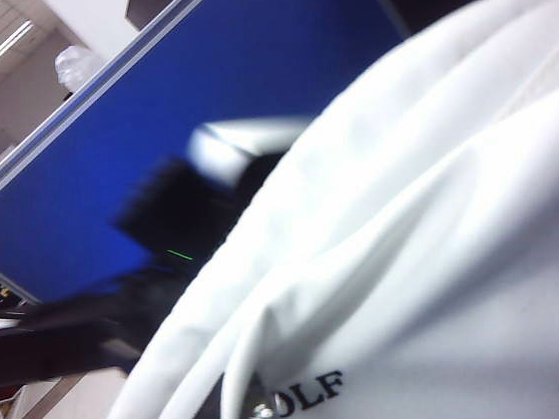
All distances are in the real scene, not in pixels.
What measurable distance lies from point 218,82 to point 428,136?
0.461 meters

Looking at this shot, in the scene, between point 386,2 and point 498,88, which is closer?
point 498,88

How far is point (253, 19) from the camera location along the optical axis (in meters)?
0.549

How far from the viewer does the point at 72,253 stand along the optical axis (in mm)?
536

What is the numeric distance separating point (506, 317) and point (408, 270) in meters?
0.037

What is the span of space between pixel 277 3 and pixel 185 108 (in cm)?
17.2

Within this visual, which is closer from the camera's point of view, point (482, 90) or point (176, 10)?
point (482, 90)

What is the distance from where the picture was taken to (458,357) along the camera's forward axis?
13.8 centimetres

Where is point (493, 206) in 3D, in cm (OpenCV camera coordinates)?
(5.9, -0.1, 12.5)

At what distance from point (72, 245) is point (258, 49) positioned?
32.4cm

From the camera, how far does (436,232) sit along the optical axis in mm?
128

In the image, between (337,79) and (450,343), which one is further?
(337,79)

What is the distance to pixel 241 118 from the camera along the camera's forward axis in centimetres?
57.1

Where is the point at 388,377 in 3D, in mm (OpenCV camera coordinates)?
(33, 50, 137)

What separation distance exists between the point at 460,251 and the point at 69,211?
1.601ft

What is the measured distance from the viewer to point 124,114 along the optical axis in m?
0.518

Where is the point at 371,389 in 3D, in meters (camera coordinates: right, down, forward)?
(0.028, 0.054, 0.137)

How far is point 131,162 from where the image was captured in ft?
1.754

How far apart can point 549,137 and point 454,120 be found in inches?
0.97

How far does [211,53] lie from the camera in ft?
1.777

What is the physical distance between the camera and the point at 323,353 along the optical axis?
13.2 cm
